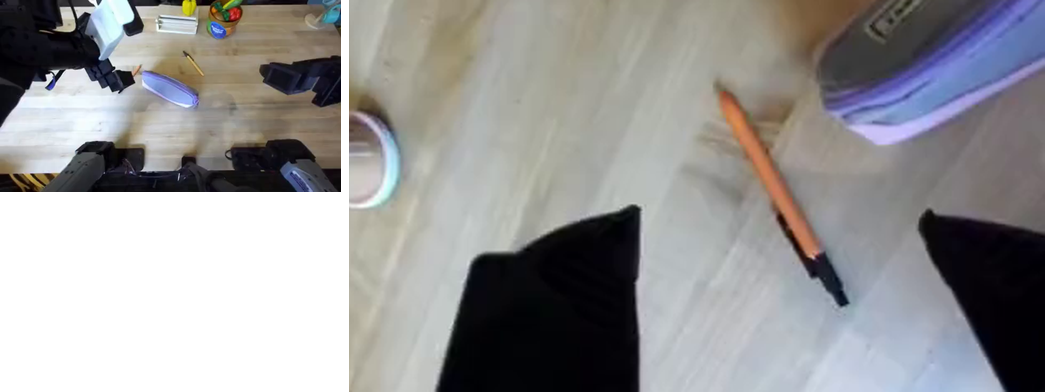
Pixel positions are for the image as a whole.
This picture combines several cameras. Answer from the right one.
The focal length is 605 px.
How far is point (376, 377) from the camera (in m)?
0.54
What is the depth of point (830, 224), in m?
0.36
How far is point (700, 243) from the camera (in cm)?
39.8
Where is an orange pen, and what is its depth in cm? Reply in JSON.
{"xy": [778, 195], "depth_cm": 36.6}
